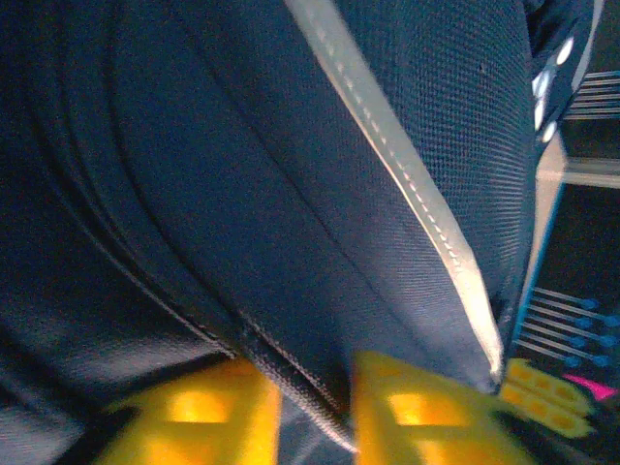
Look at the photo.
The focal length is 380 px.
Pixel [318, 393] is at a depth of 8.2 cm.
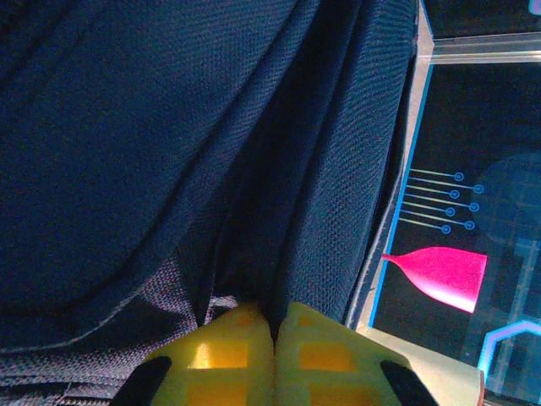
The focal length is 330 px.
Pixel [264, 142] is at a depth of 10.2 cm.
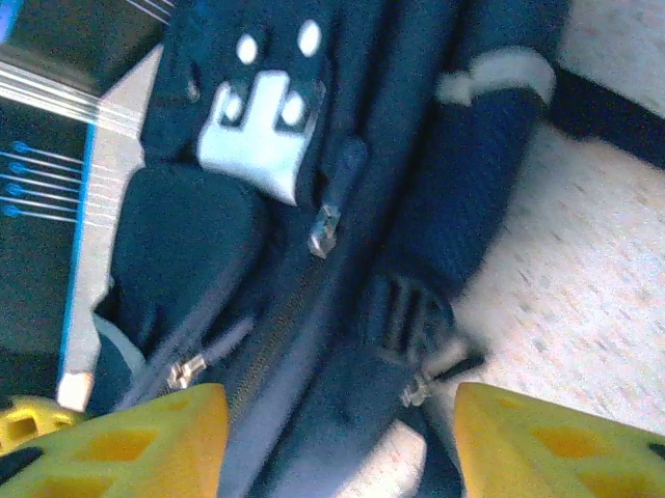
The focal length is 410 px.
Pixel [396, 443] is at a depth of 21.9 cm.
